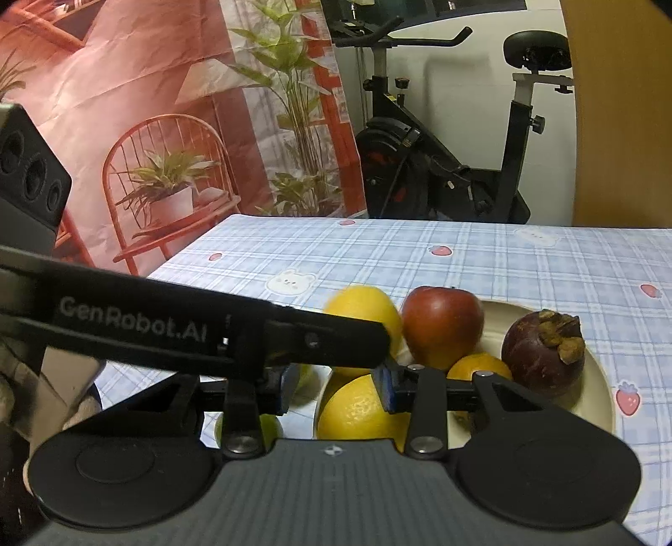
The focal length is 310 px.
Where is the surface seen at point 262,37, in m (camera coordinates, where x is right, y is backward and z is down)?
(-0.231, -0.795, -0.789)

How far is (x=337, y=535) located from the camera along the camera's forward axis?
0.033m

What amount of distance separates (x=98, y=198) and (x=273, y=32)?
30.37 inches

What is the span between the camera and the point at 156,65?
0.654 meters

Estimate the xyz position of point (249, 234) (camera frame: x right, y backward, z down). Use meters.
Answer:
(-0.149, -0.547, -0.075)

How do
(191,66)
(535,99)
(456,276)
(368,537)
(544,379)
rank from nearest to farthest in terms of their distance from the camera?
(368,537), (544,379), (456,276), (191,66), (535,99)

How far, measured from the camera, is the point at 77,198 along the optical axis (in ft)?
2.163

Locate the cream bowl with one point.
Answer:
(598, 378)

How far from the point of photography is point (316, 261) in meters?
0.404

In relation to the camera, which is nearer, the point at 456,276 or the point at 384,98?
the point at 456,276

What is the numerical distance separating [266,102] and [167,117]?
33.0cm

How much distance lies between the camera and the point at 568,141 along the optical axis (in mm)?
797

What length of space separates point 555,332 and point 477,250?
213 mm

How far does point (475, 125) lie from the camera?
1.074 m

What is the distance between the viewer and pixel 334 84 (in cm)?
100.9

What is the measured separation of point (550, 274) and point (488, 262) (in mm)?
75

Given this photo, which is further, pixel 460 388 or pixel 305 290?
pixel 305 290

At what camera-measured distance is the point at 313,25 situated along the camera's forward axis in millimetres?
867
